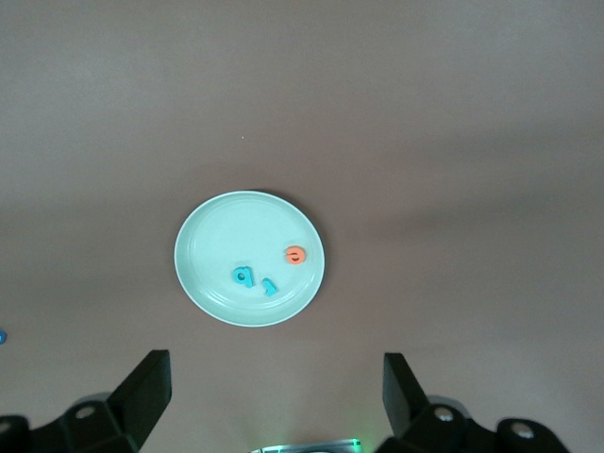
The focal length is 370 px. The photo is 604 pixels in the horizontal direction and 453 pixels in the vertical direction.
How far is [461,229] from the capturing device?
490mm

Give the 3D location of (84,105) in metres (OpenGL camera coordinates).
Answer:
(-0.265, 0.148, -0.436)

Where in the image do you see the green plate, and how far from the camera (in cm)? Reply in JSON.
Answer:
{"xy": [212, 255], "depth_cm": 50.1}

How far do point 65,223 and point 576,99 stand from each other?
2.187ft

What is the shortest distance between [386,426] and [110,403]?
2.016ft

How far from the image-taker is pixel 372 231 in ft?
1.614

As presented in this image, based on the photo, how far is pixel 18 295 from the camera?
0.532m

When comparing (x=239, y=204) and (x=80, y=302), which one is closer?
(x=239, y=204)

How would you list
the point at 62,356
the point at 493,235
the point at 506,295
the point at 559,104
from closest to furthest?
the point at 559,104 → the point at 493,235 → the point at 506,295 → the point at 62,356

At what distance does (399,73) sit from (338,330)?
0.363 metres

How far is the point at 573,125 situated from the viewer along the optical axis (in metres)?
0.441

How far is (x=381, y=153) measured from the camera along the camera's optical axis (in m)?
0.455

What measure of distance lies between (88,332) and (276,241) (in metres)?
0.332

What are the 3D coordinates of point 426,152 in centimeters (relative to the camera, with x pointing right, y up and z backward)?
(15.2, 9.4, -45.4)

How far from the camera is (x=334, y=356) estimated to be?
56.6cm

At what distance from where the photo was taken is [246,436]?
630 mm

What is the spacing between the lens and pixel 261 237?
19.36 inches

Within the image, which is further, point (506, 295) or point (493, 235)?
point (506, 295)
